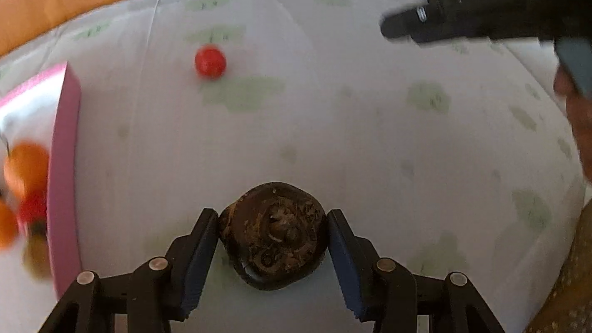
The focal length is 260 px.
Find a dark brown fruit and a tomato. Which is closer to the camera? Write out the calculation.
Dark brown fruit: at (274, 233), depth ≈ 9.9 cm
Tomato: at (209, 60), depth ≈ 18.9 cm
Comparison: 9.9 < 18.9
Answer: dark brown fruit
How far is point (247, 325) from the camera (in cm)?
9.9
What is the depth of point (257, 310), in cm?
10.3
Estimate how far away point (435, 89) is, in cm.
21.6
